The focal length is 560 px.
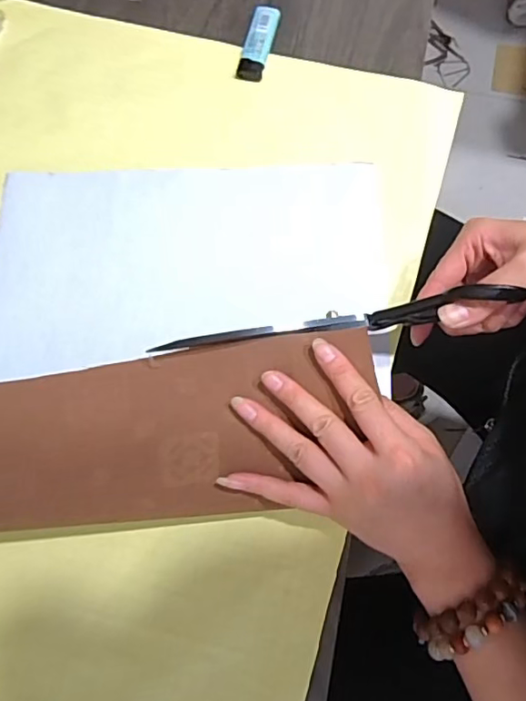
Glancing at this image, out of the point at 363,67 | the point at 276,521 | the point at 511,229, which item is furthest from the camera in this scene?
the point at 363,67

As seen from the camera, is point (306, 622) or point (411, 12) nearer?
point (306, 622)

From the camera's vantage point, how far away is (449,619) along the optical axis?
0.31 meters

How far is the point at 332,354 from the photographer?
0.34m

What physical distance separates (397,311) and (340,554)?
0.535ft

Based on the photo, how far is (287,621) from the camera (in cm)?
34.9

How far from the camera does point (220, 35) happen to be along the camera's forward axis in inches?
20.68

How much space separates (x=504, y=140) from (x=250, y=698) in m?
1.34

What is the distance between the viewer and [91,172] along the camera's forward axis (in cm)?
48.9

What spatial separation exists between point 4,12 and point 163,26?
142mm

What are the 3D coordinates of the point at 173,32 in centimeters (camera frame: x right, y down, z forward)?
(-7.0, -28.9, 52.9)

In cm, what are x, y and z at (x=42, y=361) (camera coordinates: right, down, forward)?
(-15.1, 0.8, 43.9)

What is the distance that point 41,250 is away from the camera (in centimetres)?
47.1

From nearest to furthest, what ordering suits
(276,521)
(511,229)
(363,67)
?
(511,229), (276,521), (363,67)

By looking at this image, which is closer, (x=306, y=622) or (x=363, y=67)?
(x=306, y=622)

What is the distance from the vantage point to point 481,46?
1374 millimetres

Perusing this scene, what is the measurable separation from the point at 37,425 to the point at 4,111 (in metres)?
0.31

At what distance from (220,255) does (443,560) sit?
28.8 cm

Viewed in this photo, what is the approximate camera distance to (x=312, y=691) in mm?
331

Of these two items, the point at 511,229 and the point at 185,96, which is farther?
the point at 185,96

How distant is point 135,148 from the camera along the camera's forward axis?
0.49 m

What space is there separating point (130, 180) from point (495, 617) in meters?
0.42

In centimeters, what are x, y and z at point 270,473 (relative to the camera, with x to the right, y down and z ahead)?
(1.1, 7.7, 35.1)
